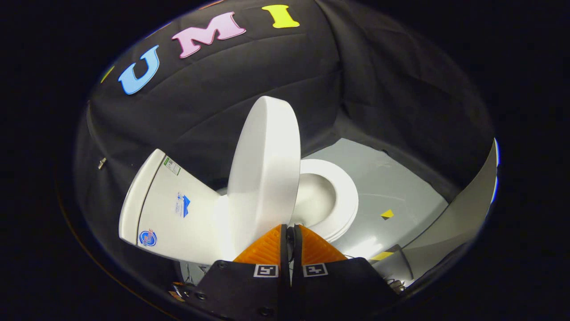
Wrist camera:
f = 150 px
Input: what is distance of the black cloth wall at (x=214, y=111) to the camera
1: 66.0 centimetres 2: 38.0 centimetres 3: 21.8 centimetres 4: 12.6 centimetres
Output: 1
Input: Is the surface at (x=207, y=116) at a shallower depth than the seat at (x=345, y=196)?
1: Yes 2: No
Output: 2
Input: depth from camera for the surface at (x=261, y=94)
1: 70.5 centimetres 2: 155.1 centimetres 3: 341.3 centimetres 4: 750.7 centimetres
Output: 1
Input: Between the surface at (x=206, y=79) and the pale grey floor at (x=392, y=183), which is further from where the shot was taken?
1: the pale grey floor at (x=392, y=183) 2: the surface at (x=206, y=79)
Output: 1
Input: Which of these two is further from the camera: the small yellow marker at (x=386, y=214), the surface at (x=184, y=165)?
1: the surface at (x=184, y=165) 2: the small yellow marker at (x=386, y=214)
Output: 1
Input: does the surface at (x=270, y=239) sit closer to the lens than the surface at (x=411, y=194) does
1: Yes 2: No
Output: 1
